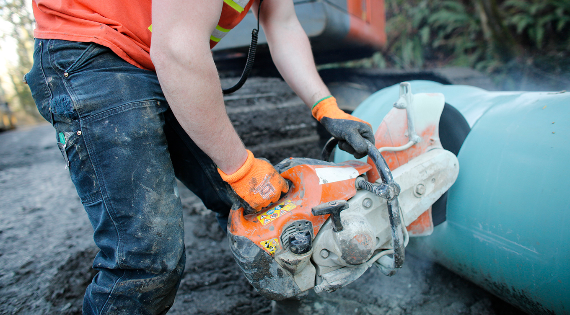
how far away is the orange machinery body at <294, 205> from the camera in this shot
89.5 cm
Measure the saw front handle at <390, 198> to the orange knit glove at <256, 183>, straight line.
32.7 cm
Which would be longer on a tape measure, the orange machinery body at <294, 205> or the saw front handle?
the orange machinery body
